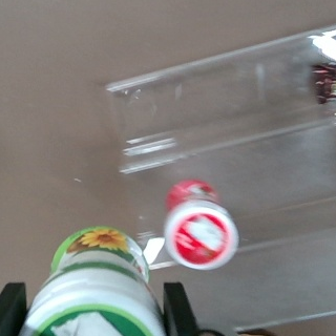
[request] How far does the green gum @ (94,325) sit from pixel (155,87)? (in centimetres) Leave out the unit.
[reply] 36.4
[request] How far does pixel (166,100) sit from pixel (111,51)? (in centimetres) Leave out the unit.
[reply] 8.3
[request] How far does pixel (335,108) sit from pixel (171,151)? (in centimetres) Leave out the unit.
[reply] 18.7
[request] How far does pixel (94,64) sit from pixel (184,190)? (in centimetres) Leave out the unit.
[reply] 18.9
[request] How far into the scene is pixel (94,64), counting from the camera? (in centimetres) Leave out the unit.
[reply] 45.7
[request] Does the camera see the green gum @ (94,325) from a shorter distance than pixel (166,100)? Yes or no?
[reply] yes
